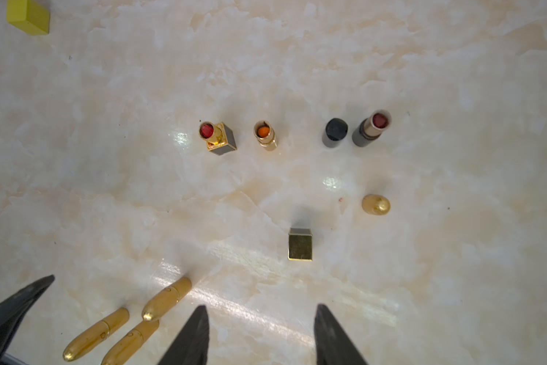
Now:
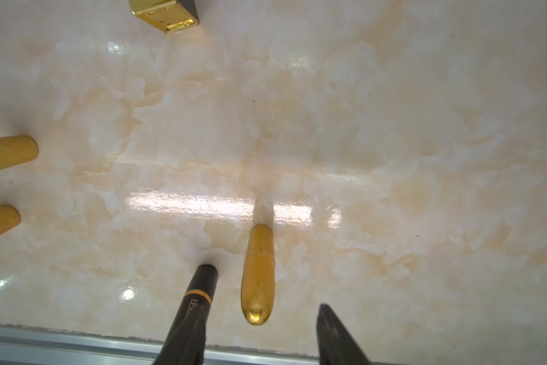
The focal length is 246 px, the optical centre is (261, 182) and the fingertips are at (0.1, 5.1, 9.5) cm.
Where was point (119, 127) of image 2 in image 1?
[245, 291]
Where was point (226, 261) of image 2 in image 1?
out of view
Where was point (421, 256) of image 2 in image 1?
out of view
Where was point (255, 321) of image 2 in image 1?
out of view
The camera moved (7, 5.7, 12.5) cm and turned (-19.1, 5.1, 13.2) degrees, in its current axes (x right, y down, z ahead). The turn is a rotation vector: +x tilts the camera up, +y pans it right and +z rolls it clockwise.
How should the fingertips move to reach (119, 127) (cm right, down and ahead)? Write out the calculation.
In image 1: (245, 291)
Lens distortion: small
Corrected for the turn = (245, 291) rotated by (19.1, -5.1, -13.2) degrees = (240, 207)
Shift in x = 240 - 119 = 121 px
Pixels from centre = 240 - 261 = -21 px
Depth = (focal length * move right - pixels from centre * move ahead) / shift = (246 * 7 - (-21) * 12.5) / 121 = (1722 - (-262.5)) / 121 = 1984.5 / 121 = 16.4 cm
Right of the camera ≈ -9.4 cm
Down from the camera ≈ -3.4 cm
Offset = (right, down, depth) - fingertips = (-9.4, -3.4, 16.4) - (0.1, 5.1, 9.5) = (-9.5, -8.5, 6.9) cm
Between the fingers? no
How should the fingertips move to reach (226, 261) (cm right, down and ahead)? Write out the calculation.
In image 1: out of view, so can't triangulate
Estimated depth ≈ 19.7 cm
Right of the camera ≈ -2.8 cm
Down from the camera ≈ 5.9 cm
Offset = (right, down, depth) - fingertips = (-2.8, 5.9, 19.7) - (0.1, 5.1, 9.5) = (-2.9, 0.8, 10.2) cm
Between the fingers? no
